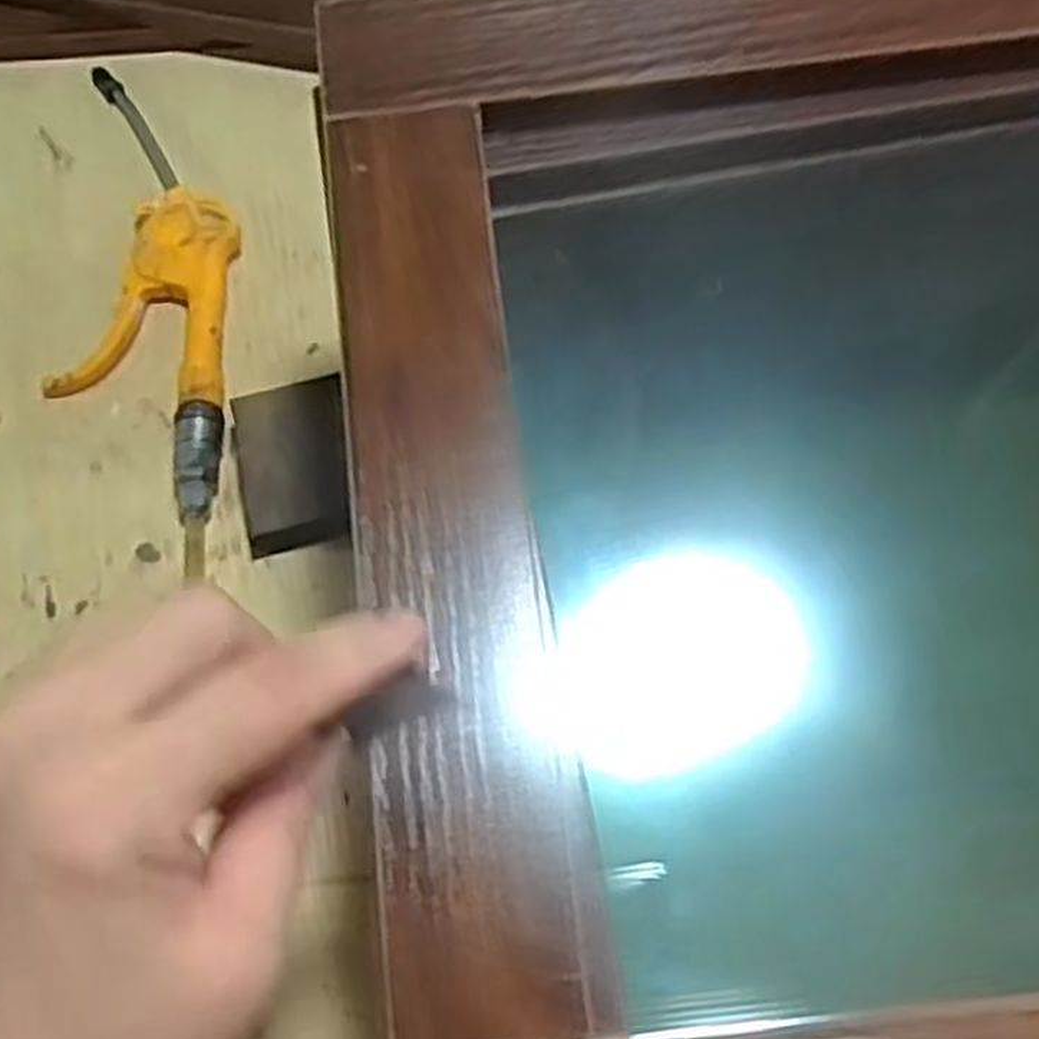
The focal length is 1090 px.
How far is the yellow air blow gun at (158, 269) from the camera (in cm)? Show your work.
Edge pixels: (99, 67), (201, 526)
True size ≈ 23.2 cm
Apparent size = √((201 − 99)² + (526 − 67)²) = 470 px
Distance from the camera = focal length × true size / apparent size = 1090 × 23.2 / 470 = 53.8 cm
